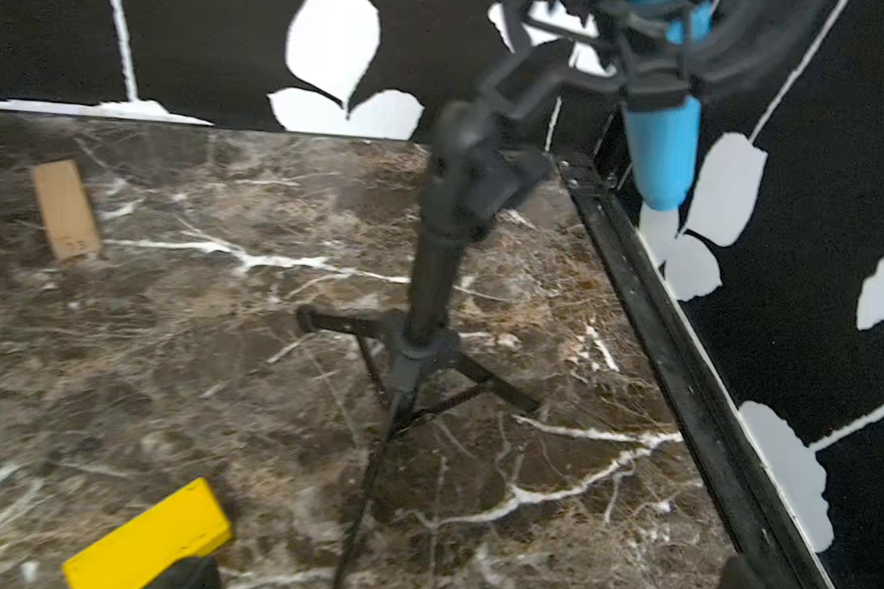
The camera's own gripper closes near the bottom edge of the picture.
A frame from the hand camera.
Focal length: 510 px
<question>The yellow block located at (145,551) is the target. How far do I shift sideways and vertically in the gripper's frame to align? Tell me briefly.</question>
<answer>You'd move 14.0 centimeters to the left and 11.0 centimeters down.</answer>
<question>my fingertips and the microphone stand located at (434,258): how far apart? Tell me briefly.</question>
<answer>The microphone stand located at (434,258) is 10.6 centimeters away.</answer>
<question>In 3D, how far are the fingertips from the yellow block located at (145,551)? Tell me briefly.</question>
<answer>My estimate: 19.9 centimeters.</answer>
